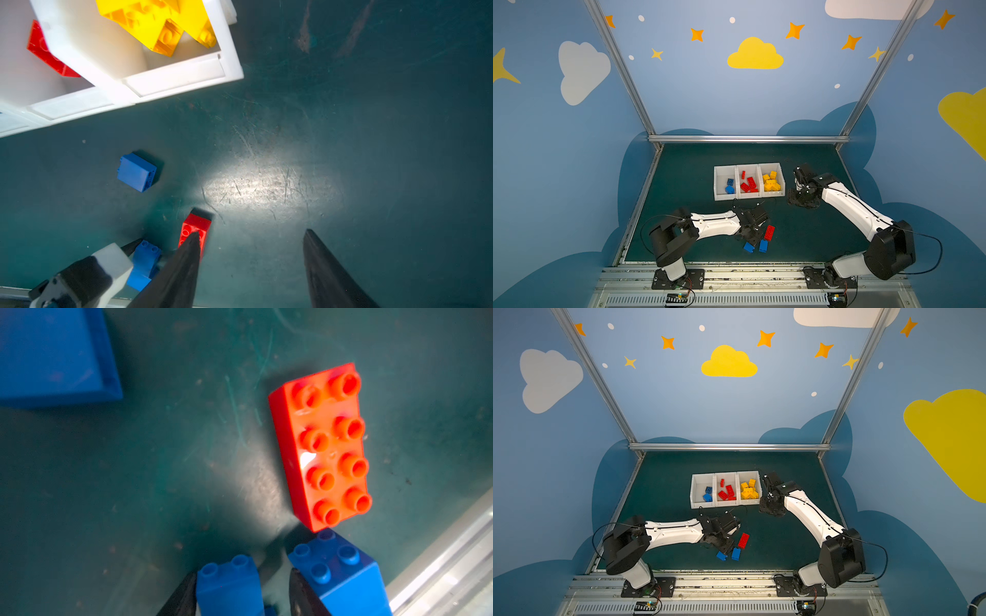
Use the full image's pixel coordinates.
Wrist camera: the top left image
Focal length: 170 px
In tool terms, how much left/right and up/down until the tool tip points at the yellow bricks at 159,24 (centimeters)? Reply in plain English.
Jog 7.2 cm to the left and 10.7 cm up.
How much does the wrist need to advance for the fingertips to be even with the yellow bricks at 159,24 (centimeters)? Reply in plain English.
About 11.5 cm, forward only.
